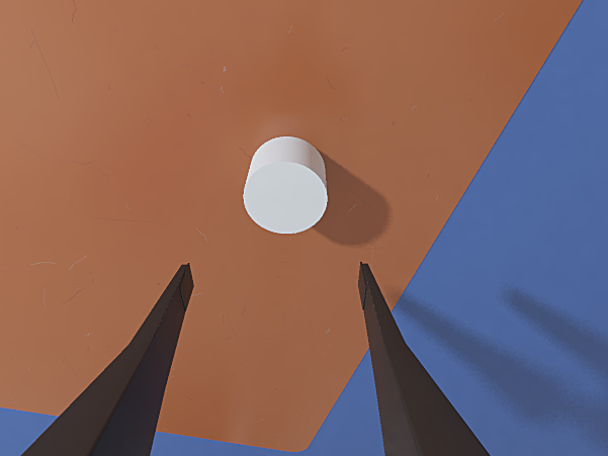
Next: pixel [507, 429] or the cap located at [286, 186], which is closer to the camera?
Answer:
the cap located at [286, 186]
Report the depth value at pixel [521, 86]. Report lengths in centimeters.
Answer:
around 20.2 cm
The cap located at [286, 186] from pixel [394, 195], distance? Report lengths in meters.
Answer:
around 0.074 m
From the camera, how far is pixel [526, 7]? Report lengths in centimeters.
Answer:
around 18.2 cm
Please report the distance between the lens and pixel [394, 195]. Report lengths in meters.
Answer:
around 0.239 m
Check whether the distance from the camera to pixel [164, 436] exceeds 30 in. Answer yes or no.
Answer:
no
